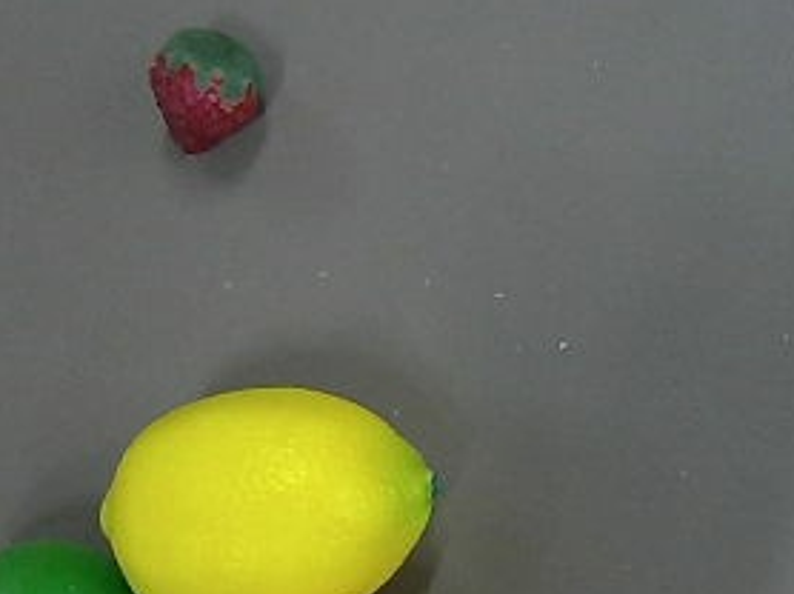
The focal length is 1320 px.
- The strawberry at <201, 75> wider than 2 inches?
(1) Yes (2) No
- 2
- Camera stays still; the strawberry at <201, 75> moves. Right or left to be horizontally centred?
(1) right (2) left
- 1
